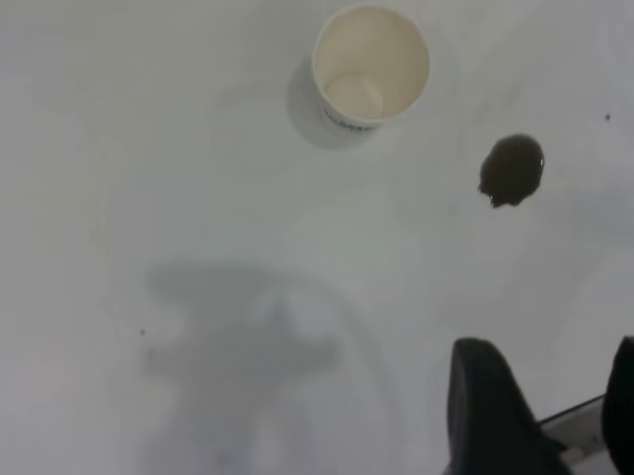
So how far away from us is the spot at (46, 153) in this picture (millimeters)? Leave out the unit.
540
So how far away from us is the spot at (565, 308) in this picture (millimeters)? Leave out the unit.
571
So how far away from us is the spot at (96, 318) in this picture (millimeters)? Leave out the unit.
537
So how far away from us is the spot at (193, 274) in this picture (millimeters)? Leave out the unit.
546
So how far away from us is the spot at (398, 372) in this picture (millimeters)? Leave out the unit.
556
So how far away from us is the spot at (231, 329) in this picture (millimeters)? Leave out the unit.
546
